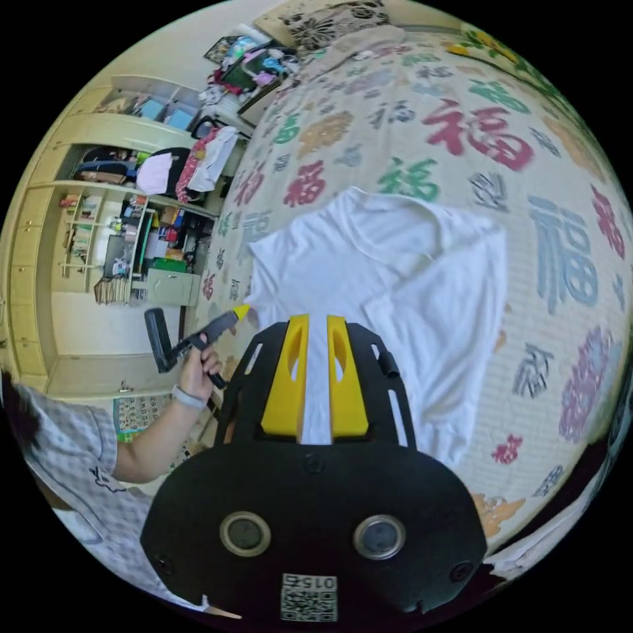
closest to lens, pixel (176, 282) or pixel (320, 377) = pixel (320, 377)
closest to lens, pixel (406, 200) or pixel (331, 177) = pixel (406, 200)
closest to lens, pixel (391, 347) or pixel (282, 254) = pixel (391, 347)
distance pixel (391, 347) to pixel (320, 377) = 12.0 centimetres
